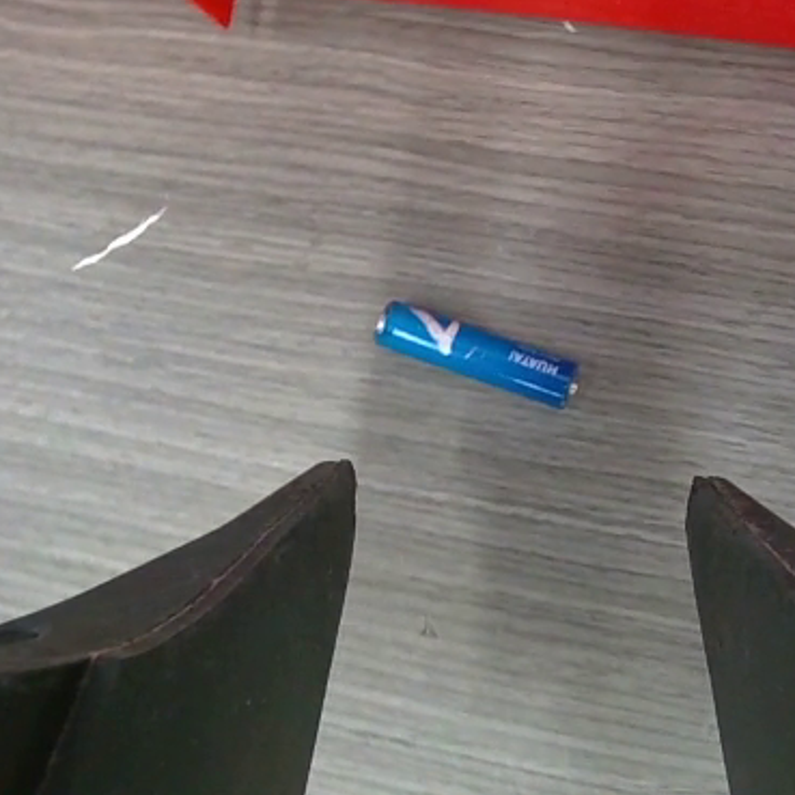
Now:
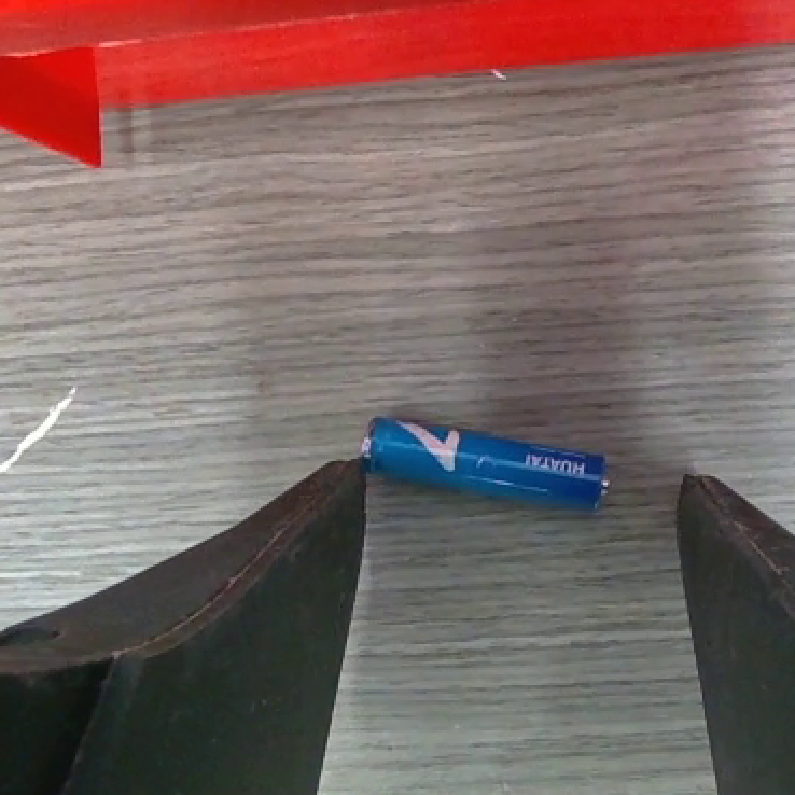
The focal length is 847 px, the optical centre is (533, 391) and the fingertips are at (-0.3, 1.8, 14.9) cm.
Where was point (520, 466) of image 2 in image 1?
[504, 360]
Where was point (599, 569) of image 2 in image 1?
[550, 458]
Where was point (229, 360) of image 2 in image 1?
[292, 214]
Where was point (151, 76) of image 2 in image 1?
out of view
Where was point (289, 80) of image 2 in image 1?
out of view
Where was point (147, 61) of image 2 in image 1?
out of view
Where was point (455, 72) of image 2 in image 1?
[534, 16]
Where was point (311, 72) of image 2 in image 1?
out of view
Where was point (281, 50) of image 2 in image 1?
out of view
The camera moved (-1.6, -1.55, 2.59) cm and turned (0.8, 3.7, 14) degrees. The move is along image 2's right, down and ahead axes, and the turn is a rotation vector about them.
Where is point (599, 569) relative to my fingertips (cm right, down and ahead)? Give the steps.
Match in image 1: (550, 458)
Lens distortion: small
With the camera's turn undone = (550, 458) rotated by (-0.8, -3.7, -14) degrees = (513, 470)
Parallax in y = 470 − 569 = -99 px
Pixels from centre = 470 − 391 = 79 px
Depth = (focal length × move down − pixels from centre × move ahead) / parallax = (847 × (-1.55) − 79 × 2.59) / (-99) = (-1312.85 − 204.61) / (-99) = -1517.46 / (-99) = 15.3 cm
Right of the camera = (x − centre x) × depth / focal length = (599 − 533) × 15.3 / 847 = 1.2 cm
Down from the camera = (y − centre y) × depth / focal length = (569 − 391) × 15.3 / 847 = 3.2 cm
From the fingertips = (right, down, depth) − fingertips = (1.2, 3.2, 15.3) − (-0.3, 1.8, 14.9) = (1.5, 1.4, 0.4) cm
Would closing now pinch that exact spot? maybe
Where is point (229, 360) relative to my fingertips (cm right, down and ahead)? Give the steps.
Match in image 1: (292, 214)
Lens distortion: small
With the camera's turn undone = (292, 214) rotated by (-0.8, -3.7, -14) degrees = (198, 294)
Parallax in y = 294 − 360 = -66 px
Pixels from centre = 294 − 391 = -97 px
Depth = (focal length × move down − pixels from centre × move ahead) / parallax = (847 × (-1.55) − (-97) × 2.59) / (-66) = (-1312.85 − (-251.23)) / (-66) = -1061.62 / (-66) = 16.1 cm
Right of the camera = (x − centre x) × depth / focal length = (229 − 533) × 16.1 / 847 = -5.8 cm
Down from the camera = (y − centre y) × depth / focal length = (360 − 391) × 16.1 / 847 = -0.6 cm
From the fingertips = (right, down, depth) − fingertips = (-5.8, -0.6, 16.1) − (-0.3, 1.8, 14.9) = (-5.5, -2.4, 1.2) cm
Would closing now pinch that exact spot? no
